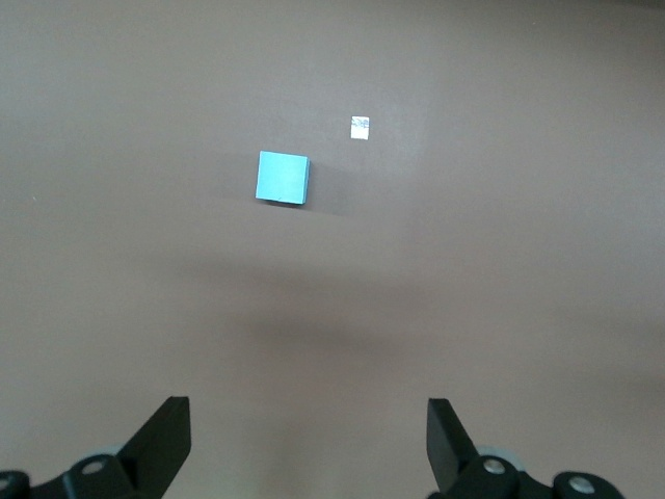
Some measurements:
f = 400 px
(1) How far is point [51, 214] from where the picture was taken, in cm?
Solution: 58.1 centimetres.
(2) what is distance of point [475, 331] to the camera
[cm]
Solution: 60.9 centimetres.
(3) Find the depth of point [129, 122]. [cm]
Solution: 55.9 centimetres.
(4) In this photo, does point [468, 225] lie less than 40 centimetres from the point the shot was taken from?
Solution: No.
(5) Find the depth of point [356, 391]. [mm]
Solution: 624 millimetres.
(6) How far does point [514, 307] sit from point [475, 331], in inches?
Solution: 2.7 inches.
